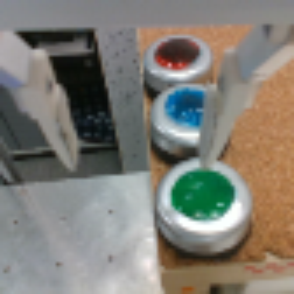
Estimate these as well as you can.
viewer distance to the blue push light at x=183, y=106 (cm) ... 30
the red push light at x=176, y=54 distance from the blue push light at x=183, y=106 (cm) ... 7
